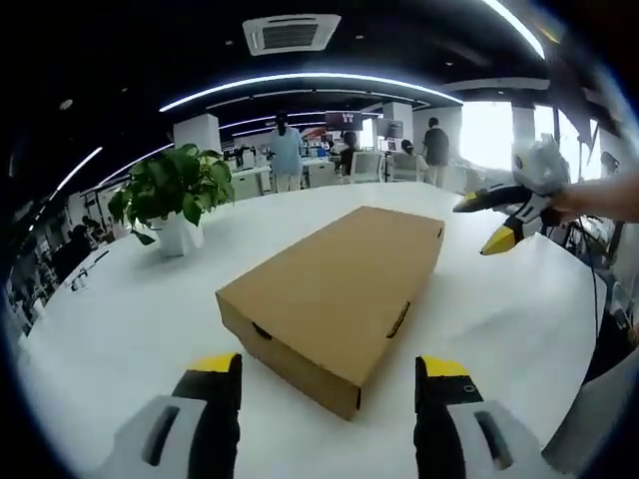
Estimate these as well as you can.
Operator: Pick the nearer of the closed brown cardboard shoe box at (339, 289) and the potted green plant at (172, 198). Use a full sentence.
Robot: When the closed brown cardboard shoe box at (339, 289) and the potted green plant at (172, 198) are compared by distance to the camera, the closer is the closed brown cardboard shoe box.
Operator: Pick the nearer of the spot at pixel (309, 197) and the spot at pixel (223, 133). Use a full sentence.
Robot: When the spot at pixel (309, 197) and the spot at pixel (223, 133) are compared by distance to the camera, the closer is the spot at pixel (309, 197).
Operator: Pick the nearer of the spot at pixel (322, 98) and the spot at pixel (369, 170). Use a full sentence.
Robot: When the spot at pixel (322, 98) and the spot at pixel (369, 170) are compared by distance to the camera, the closer is the spot at pixel (369, 170).
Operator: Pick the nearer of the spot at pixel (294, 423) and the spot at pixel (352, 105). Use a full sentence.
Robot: When the spot at pixel (294, 423) and the spot at pixel (352, 105) are compared by distance to the camera, the closer is the spot at pixel (294, 423).
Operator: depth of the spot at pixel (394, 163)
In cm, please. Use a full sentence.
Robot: The spot at pixel (394, 163) is at a depth of 292 cm.
